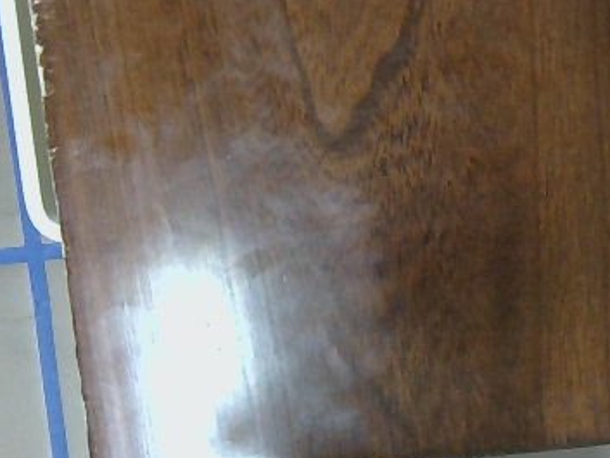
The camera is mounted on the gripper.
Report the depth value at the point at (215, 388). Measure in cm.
28.0 cm

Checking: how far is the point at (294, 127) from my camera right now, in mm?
273 mm

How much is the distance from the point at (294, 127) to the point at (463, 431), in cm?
11.7 cm

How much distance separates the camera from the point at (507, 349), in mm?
266 mm

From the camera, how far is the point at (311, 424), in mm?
276 mm

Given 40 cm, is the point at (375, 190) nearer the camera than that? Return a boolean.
True

